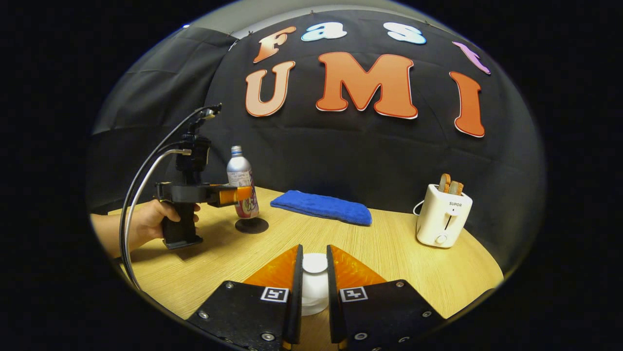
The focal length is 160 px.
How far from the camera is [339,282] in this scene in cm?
8.3

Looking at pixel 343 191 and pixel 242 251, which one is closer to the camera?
pixel 242 251

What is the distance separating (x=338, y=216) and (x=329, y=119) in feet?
1.391

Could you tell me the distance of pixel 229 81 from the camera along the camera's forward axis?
0.742 metres

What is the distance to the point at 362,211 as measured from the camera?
561 millimetres

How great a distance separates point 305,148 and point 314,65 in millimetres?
458

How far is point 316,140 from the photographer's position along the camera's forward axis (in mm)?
631

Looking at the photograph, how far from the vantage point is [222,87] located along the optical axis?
2.551ft

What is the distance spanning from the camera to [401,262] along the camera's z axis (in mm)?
278

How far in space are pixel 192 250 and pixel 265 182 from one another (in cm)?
58.8

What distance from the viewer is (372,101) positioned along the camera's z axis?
19.18 inches

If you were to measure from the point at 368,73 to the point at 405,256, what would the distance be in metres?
0.702

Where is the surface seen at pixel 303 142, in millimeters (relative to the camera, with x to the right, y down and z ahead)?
(-42, -182, 657)

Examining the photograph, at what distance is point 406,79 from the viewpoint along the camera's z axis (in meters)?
0.383

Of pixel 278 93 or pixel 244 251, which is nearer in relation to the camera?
pixel 244 251

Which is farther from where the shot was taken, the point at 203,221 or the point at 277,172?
the point at 277,172

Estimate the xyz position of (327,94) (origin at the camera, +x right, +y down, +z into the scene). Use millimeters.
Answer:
(58, -393, 550)
